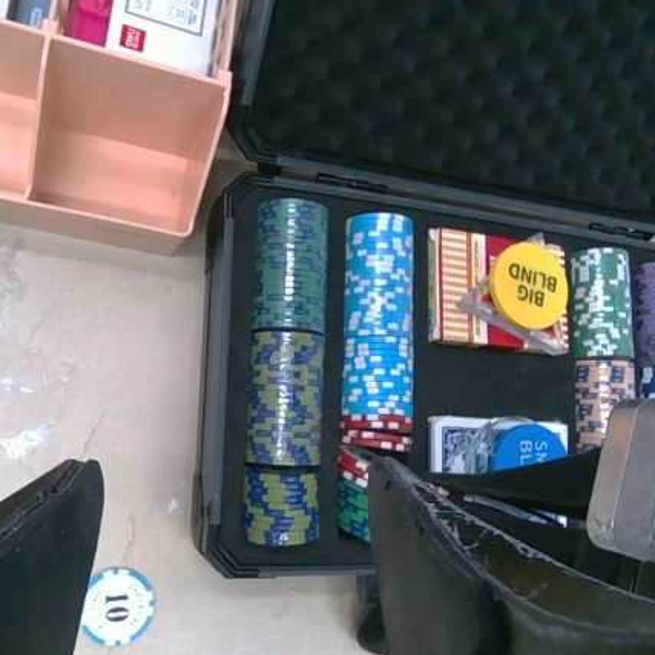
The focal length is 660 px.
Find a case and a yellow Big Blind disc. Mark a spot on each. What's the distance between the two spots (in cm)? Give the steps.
Case: at (526, 111), depth ≈ 38.6 cm
Yellow Big Blind disc: at (531, 287), depth ≈ 36.8 cm
Offset in the image plane ≈ 10.6 cm
Depth offset = 38.6 - 36.8 = 1.8 cm
Distance = √(offset in the image plane² + depth offset²) = √(10.6² + 1.8²) = 10.8 cm
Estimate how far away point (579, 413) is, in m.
0.397
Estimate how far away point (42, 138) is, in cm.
32.2
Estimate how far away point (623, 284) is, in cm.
39.9
